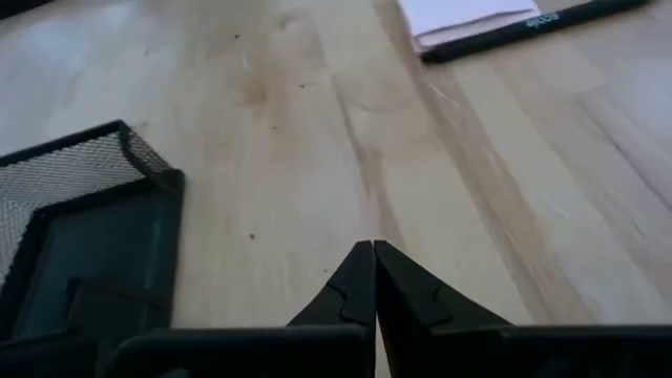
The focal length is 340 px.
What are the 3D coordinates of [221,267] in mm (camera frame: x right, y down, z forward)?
(-60, 38, 172)

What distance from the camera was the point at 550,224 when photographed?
0.145 m

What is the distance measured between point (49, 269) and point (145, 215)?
6.3 centimetres

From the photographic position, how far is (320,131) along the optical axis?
204 mm

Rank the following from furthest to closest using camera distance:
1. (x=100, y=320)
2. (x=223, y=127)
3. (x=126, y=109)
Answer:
(x=126, y=109) → (x=223, y=127) → (x=100, y=320)

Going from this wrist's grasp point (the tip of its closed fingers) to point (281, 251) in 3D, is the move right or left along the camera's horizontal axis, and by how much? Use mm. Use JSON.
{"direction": "left", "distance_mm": 38}

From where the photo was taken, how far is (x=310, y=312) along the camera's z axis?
6.3 cm

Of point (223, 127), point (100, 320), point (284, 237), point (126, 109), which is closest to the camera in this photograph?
point (100, 320)

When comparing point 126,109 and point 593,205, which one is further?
point 126,109

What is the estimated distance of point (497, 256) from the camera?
0.144 m

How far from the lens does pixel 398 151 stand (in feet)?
0.601

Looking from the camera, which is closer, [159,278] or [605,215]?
[605,215]

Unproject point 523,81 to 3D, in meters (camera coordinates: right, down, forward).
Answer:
(0.103, -0.062, 0.188)

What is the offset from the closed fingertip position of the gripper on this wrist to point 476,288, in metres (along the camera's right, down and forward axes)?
(0.046, 0.020, 0.029)

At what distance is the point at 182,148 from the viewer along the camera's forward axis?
22.5cm

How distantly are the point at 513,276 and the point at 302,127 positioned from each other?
139mm

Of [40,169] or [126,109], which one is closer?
[40,169]

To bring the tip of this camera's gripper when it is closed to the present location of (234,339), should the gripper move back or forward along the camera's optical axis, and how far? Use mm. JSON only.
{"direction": "back", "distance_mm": 75}

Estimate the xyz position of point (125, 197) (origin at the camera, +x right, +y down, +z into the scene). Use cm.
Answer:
(-13.3, 0.3, 21.1)

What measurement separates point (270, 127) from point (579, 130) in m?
0.169

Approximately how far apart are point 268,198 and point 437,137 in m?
0.098

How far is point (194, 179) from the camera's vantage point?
0.208 m

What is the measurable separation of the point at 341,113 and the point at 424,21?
0.263 feet

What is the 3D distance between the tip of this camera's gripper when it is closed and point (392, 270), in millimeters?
27

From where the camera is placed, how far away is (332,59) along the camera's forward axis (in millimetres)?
237

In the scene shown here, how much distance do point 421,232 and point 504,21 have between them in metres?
0.146

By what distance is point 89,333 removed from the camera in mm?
127
